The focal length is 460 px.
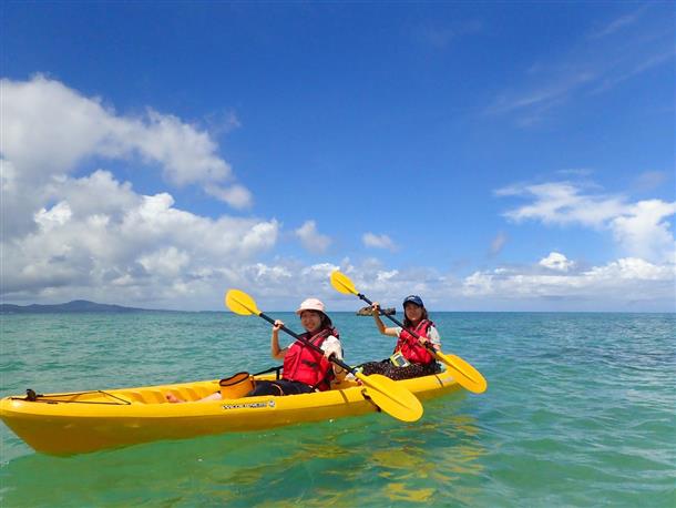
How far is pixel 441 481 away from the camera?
420cm

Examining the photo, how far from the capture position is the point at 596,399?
7.70 metres

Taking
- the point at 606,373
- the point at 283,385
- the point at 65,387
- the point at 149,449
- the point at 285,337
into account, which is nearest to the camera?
the point at 149,449

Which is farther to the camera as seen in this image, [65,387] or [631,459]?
[65,387]

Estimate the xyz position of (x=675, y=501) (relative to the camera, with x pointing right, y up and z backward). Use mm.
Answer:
(2841, -2085, -3867)

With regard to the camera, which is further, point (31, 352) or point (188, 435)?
point (31, 352)

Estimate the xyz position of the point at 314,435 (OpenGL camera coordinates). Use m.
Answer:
(-0.28, -2.15, -5.45)

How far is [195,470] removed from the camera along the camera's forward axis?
4352mm

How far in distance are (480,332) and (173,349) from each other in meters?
19.1

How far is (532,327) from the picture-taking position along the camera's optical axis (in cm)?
3472

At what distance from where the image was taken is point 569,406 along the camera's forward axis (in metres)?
7.22

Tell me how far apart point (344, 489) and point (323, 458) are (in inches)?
30.6

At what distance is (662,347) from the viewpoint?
17.1 m

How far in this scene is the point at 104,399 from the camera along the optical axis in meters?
5.10

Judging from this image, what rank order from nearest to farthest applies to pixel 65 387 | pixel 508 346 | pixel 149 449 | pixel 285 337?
pixel 149 449 < pixel 65 387 < pixel 508 346 < pixel 285 337

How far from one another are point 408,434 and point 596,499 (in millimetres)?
2194

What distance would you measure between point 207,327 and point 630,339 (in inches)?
1116

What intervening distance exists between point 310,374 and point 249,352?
10407 millimetres

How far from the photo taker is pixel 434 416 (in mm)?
6500

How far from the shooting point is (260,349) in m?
16.6

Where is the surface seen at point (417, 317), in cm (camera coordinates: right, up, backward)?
(134, -108, -778)

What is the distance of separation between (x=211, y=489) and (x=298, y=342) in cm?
221

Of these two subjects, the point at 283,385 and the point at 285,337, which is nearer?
the point at 283,385
